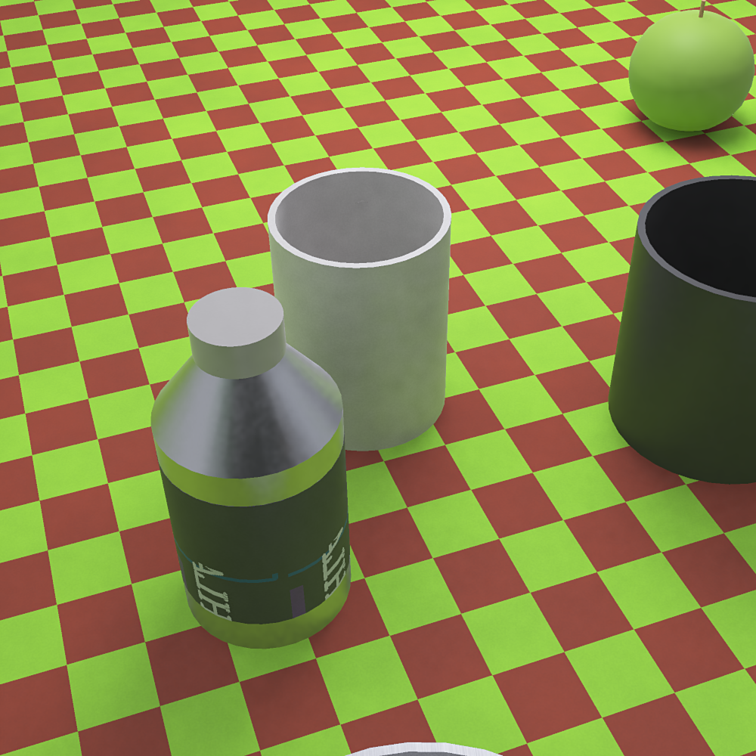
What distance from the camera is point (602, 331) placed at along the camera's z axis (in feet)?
1.76

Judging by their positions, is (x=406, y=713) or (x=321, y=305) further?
(x=321, y=305)

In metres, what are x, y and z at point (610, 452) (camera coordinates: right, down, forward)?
(0.101, 0.032, 0.475)

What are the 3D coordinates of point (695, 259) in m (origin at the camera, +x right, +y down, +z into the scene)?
(0.142, -0.053, 0.489)

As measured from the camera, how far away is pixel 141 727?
0.38 m

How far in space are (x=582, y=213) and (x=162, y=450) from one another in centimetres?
34.4

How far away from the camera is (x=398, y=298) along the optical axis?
427mm

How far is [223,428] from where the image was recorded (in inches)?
13.43

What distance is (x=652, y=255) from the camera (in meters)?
0.42

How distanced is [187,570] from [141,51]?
0.51 metres

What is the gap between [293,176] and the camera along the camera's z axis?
0.65 m

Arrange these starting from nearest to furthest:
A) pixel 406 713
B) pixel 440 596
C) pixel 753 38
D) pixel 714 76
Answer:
pixel 406 713, pixel 440 596, pixel 714 76, pixel 753 38

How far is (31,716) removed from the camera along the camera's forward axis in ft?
1.25

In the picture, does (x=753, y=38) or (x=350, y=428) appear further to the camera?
(x=753, y=38)

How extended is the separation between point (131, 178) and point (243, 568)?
352 millimetres

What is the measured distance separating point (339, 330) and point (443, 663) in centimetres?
13.4

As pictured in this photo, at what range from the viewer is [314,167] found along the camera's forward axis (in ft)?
2.17

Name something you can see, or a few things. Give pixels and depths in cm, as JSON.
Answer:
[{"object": "bottle", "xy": [254, 475], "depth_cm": 34.2}]
